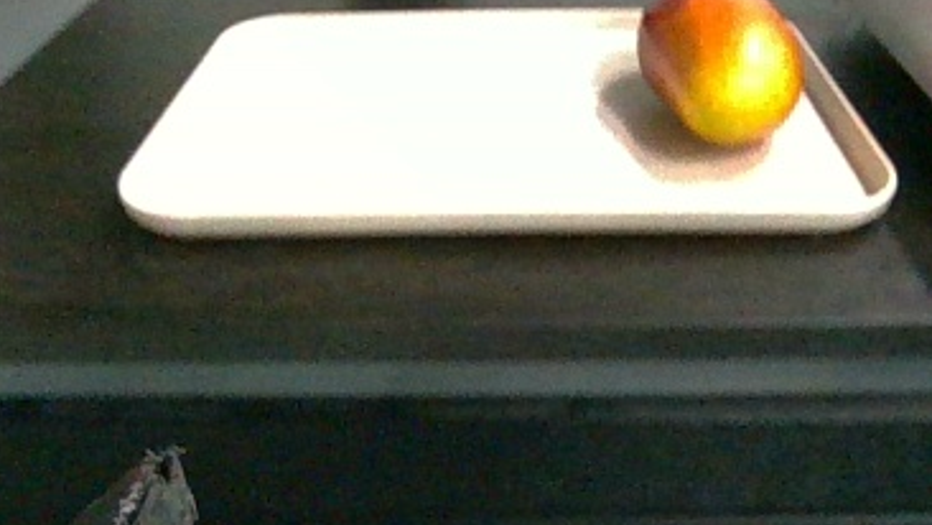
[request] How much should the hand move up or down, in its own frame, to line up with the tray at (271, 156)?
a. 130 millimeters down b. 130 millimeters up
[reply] a. 130 millimeters down
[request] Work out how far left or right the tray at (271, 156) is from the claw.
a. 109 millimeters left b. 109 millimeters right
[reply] a. 109 millimeters left
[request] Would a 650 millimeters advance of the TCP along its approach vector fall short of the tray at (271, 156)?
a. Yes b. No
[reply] b. No
